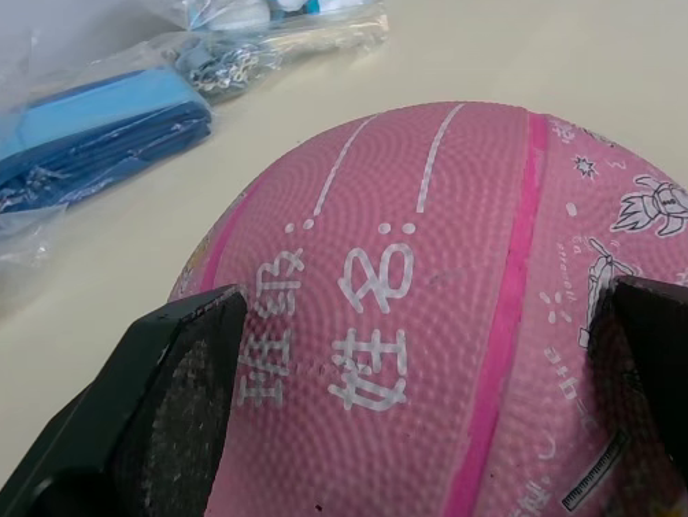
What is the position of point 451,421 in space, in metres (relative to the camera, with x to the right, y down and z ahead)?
(0.016, 0.024, 0.081)

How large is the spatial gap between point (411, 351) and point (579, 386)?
2.8cm

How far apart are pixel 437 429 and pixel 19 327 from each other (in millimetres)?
356

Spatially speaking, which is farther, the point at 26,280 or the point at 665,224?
the point at 26,280

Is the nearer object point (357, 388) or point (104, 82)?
point (357, 388)

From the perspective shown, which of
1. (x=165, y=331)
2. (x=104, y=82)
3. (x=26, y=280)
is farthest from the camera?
(x=104, y=82)

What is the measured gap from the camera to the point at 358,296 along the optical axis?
0.308ft

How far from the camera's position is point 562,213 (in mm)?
100

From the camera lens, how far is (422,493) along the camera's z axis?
0.079m

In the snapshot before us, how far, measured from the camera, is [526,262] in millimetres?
92

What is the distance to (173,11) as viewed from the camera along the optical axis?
0.608 m

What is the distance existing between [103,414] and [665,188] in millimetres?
114

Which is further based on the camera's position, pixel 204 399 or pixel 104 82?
pixel 104 82

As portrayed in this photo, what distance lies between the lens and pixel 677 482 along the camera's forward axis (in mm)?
83

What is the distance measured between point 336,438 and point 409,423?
0.012 m

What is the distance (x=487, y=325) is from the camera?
0.280ft

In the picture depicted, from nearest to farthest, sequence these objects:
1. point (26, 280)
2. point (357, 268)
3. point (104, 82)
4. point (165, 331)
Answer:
point (165, 331)
point (357, 268)
point (26, 280)
point (104, 82)

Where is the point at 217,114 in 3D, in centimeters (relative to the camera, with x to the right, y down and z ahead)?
(-11.8, -13.6, 51.2)

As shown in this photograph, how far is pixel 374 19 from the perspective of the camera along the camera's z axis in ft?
1.874

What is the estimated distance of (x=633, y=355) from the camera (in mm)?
89

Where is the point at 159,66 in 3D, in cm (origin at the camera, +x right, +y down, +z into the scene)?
(-16.8, -17.6, 50.1)

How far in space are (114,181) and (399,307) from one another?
1.365 ft

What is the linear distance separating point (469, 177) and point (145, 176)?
40.6 cm
